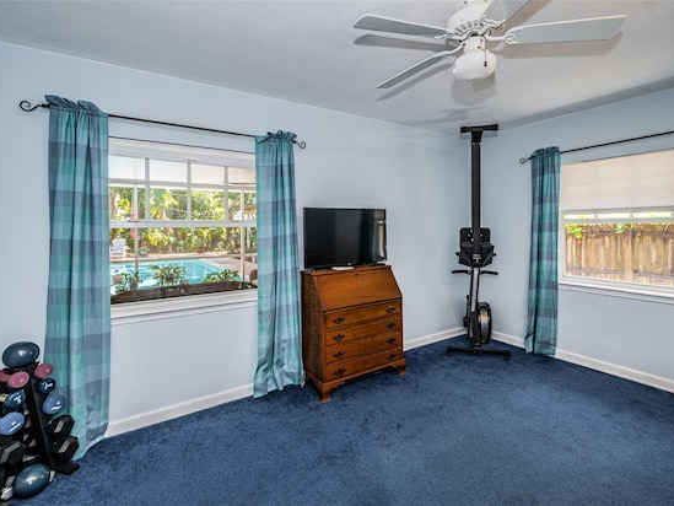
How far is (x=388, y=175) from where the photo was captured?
3664mm

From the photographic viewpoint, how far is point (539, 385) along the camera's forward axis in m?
2.94

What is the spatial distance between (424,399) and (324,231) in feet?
5.48

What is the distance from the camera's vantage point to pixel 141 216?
2.56 metres

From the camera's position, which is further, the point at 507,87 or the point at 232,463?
the point at 507,87

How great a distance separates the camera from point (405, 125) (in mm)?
3759

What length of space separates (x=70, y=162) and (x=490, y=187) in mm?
4158

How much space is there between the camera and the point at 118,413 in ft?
7.85

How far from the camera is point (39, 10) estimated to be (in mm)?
1772

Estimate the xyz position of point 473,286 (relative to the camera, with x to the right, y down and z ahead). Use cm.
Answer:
(160, 39, 384)

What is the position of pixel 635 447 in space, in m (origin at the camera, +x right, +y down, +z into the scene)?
(1.92, 1.25, 2.07)

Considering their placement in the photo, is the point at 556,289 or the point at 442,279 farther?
the point at 442,279

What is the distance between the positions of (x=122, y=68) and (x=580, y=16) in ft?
9.51

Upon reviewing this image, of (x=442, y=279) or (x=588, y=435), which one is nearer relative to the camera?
(x=588, y=435)

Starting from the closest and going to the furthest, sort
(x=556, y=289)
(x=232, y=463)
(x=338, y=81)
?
1. (x=232, y=463)
2. (x=338, y=81)
3. (x=556, y=289)

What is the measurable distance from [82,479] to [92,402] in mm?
459

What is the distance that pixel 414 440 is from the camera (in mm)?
2220

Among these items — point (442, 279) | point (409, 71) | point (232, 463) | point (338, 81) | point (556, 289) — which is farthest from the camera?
point (442, 279)

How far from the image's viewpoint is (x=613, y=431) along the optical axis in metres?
2.24

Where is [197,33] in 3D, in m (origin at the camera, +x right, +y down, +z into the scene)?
(-0.82, -1.28, 1.97)

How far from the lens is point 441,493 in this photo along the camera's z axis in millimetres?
1775

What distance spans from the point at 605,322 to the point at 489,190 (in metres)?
1.91

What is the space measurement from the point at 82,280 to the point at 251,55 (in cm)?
182
